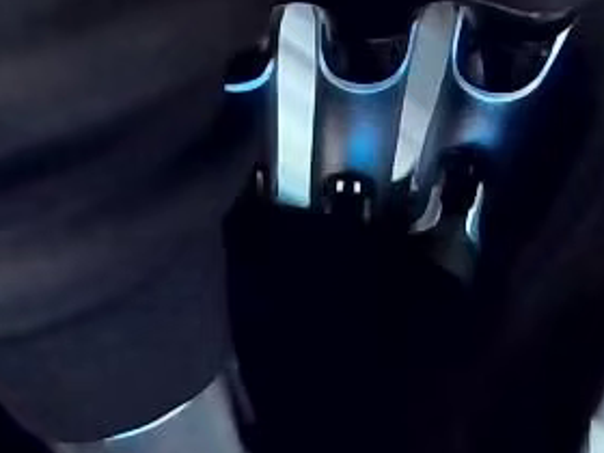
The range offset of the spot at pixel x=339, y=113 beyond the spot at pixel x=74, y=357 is 5 cm.
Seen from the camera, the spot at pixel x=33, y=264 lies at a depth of 6 cm.
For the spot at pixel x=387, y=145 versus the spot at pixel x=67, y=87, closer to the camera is the spot at pixel x=67, y=87.
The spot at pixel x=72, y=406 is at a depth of 7 cm.
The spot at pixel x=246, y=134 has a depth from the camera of 7 cm.
